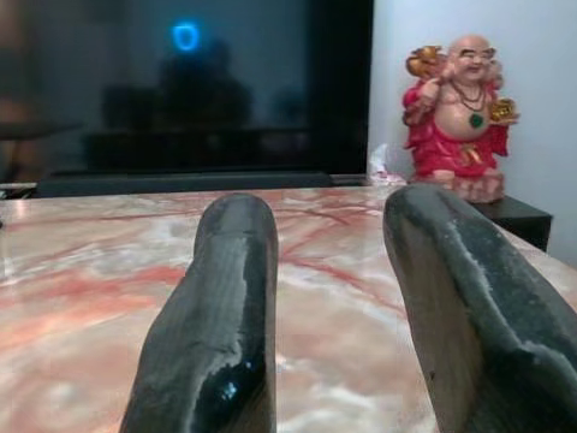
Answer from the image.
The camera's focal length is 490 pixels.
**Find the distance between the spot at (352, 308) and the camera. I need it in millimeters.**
413 mm

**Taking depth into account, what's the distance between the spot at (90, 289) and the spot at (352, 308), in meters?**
0.252 m

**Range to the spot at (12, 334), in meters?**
0.376 m

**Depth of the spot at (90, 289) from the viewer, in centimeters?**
45.8 cm

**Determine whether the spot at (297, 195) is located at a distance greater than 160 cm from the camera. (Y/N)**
N

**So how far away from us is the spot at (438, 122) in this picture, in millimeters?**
1402 mm

